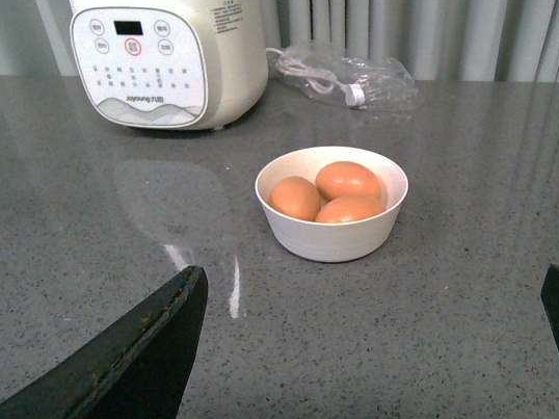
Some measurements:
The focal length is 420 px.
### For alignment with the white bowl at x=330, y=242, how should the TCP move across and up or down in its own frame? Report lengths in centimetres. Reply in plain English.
You'd move 1.0 cm left and 10.9 cm down.

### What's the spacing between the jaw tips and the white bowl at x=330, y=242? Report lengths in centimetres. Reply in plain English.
Distance is 18.8 cm.

